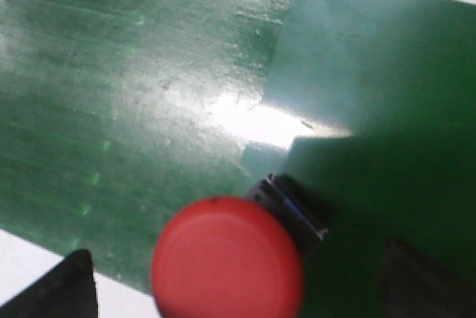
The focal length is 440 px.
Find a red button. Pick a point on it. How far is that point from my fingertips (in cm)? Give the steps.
Where the fingertips would meet: pixel (244, 278), depth ≈ 11.7 cm
Red button: pixel (227, 271), depth ≈ 10.2 cm
Forward = object depth - fingertip depth = 10.2 - 11.7 = -1.5 cm
Right of the fingertips ≈ -0.4 cm
Down from the fingertips ≈ -0.6 cm
Distance = √(forward² + right² + down²) = √((-1.5)² + (-0.4)² + (-0.6)²) = 1.7 cm
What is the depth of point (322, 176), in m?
0.172
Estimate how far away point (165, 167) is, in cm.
18.8
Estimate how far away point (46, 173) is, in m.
0.202
